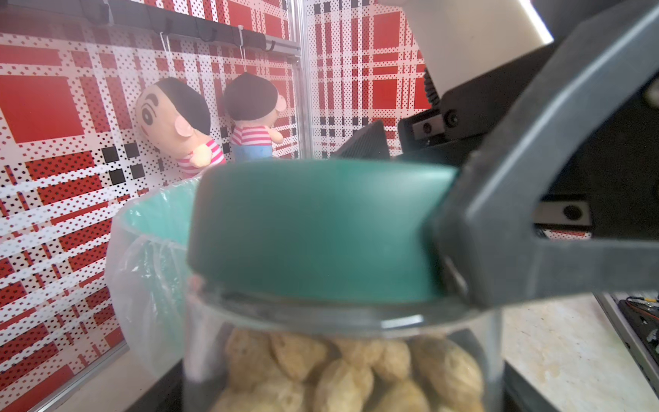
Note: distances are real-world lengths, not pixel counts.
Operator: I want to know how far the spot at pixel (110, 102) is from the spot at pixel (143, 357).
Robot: 0.392 m.
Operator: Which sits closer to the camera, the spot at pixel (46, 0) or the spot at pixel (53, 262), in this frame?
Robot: The spot at pixel (46, 0).
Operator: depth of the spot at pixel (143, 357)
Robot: 0.172 m.
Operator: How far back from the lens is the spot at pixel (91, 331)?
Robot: 0.436 m.
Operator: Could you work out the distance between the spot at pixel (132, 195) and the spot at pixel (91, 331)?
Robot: 0.214 m.
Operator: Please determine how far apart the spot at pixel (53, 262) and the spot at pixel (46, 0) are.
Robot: 0.309 m.
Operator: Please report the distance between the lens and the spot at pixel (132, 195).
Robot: 0.450 m.
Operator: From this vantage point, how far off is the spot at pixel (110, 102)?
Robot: 0.399 m.
